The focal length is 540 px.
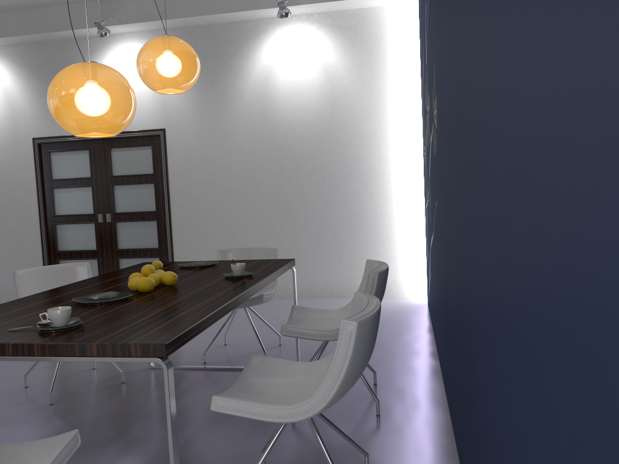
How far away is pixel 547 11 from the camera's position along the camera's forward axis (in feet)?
2.43

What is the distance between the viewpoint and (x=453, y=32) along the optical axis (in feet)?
6.73

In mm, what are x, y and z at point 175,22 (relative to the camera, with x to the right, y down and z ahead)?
(-1507, -2354, 6007)

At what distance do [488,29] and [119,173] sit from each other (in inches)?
235

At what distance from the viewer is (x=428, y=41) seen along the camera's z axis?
376cm

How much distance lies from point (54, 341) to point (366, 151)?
15.1ft

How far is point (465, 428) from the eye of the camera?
2.09m

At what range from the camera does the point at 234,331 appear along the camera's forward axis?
4.86m

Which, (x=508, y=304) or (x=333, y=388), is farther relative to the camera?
(x=333, y=388)

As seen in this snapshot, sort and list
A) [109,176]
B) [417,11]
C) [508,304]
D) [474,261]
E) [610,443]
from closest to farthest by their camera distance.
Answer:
1. [610,443]
2. [508,304]
3. [474,261]
4. [417,11]
5. [109,176]

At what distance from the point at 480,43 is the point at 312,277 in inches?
195

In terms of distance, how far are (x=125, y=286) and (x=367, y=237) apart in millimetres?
3575

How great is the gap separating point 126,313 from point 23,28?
5.51 metres

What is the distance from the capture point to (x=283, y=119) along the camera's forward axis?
6.09 metres

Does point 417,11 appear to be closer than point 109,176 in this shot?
Yes

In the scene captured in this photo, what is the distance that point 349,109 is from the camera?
5948 millimetres

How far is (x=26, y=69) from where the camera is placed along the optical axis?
6.59 m

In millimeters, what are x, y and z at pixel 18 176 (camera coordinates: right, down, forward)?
(-3655, -695, 6731)

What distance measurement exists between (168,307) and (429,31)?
2590 millimetres

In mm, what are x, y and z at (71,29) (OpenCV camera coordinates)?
(-2724, -2310, 6124)

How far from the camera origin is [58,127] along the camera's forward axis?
6579 millimetres

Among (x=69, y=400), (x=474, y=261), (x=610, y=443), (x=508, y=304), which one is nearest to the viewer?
(x=610, y=443)

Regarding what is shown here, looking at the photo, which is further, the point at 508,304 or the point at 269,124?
the point at 269,124
